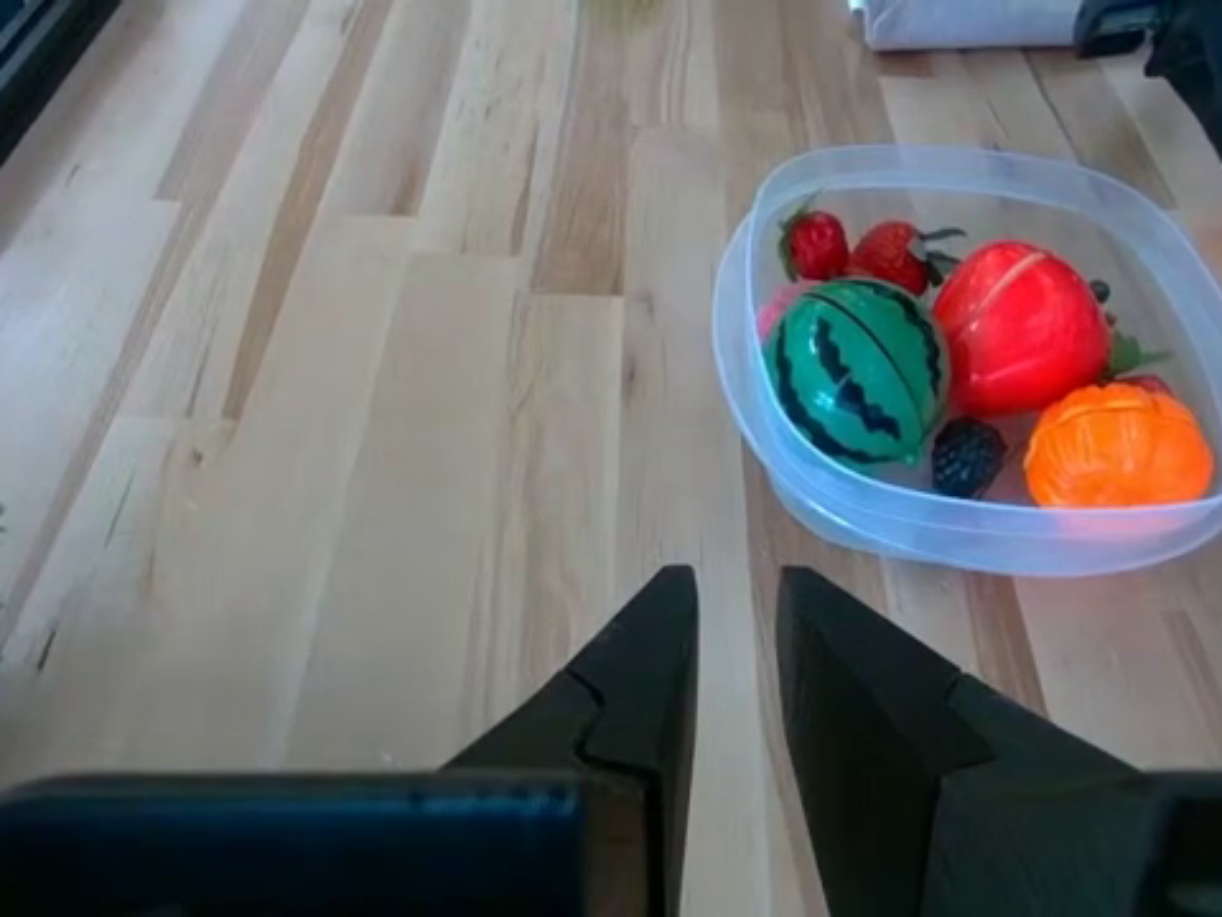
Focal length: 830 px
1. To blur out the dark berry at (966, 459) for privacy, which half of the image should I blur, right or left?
Right.
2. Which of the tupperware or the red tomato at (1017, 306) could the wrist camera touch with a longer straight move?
The tupperware.
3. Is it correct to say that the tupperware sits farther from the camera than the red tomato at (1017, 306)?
Yes.
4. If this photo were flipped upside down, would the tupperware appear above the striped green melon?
No.
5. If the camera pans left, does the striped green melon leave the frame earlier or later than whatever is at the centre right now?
Earlier.
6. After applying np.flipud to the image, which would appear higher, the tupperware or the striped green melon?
The striped green melon.
